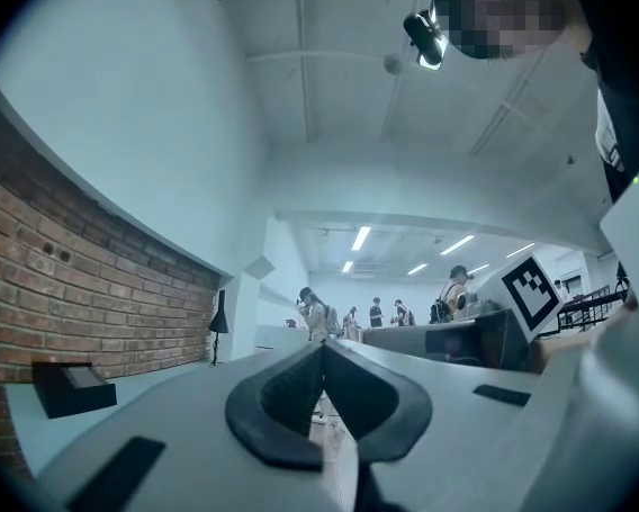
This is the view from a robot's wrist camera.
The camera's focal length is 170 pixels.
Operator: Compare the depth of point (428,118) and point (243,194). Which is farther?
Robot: point (428,118)
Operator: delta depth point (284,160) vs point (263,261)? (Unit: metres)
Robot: 0.41 m
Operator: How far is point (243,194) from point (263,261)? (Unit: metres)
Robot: 0.64 m
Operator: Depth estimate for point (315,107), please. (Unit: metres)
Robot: 1.64 m
